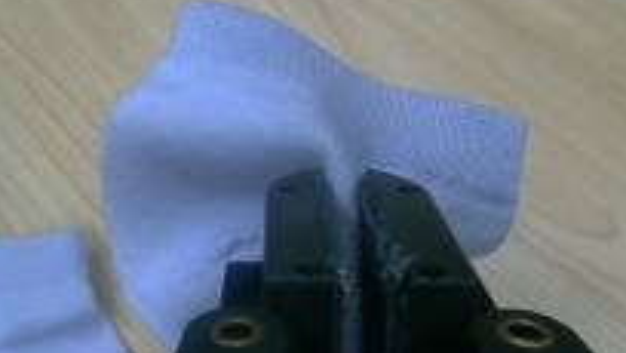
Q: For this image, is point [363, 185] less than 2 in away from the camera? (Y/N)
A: N
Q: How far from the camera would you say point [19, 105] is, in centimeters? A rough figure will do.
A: 23 cm
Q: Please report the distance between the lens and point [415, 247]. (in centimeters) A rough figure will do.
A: 8 cm
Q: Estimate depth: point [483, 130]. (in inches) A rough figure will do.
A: 4 in
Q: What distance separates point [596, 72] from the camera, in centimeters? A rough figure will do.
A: 24 cm
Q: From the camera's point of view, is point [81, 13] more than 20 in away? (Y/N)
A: N
